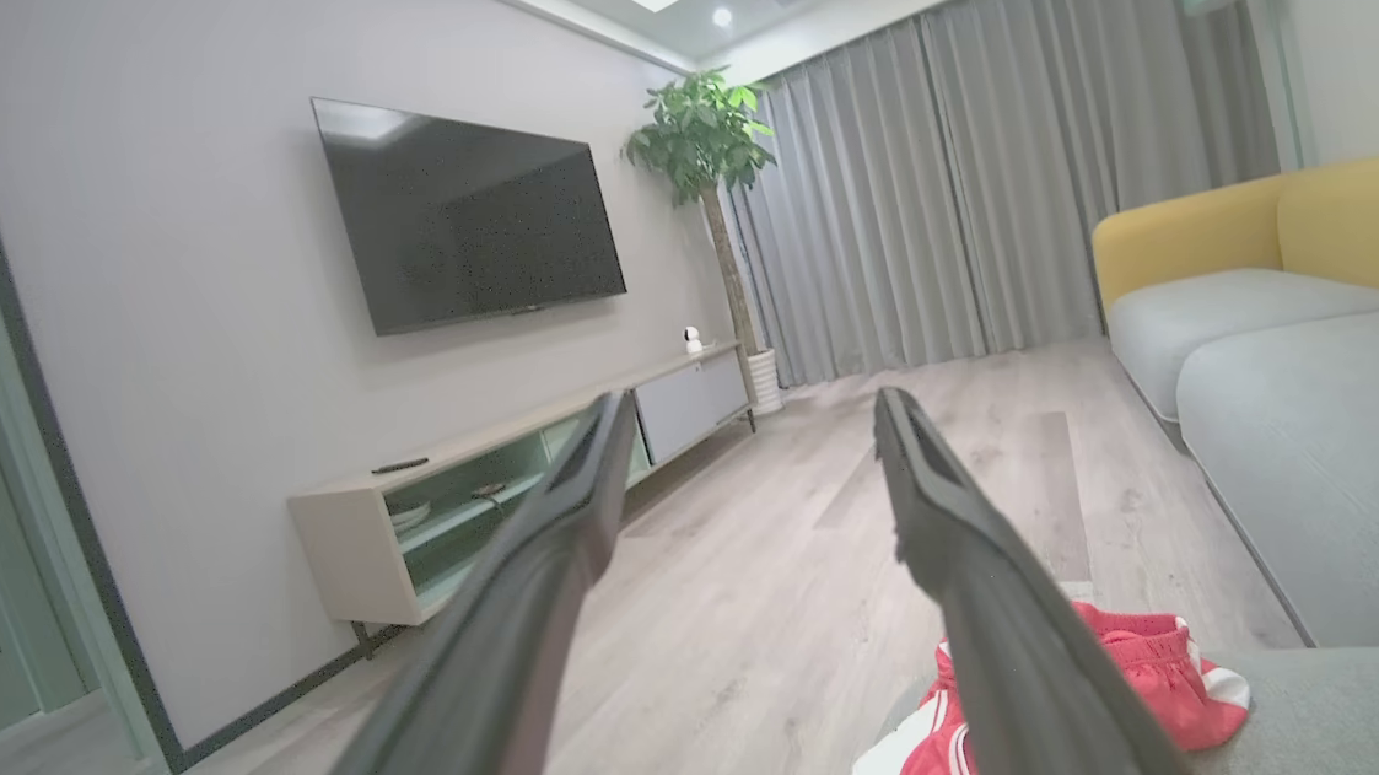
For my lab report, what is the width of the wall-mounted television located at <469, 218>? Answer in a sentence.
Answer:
The width across the wall-mounted television located at <469, 218> works out to 0.73 m.
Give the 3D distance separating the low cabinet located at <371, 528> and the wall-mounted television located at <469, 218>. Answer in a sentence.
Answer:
In the real scene, the low cabinet located at <371, 528> and the wall-mounted television located at <469, 218> are separated by 1.14 m, point to point.
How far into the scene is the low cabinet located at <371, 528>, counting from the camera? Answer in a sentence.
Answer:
Measured from the camera, the low cabinet located at <371, 528> is 1.47 m away.
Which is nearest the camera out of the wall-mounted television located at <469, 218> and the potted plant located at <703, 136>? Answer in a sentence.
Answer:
The wall-mounted television located at <469, 218> and the potted plant located at <703, 136> differ in depth, and the closer of them is the wall-mounted television.
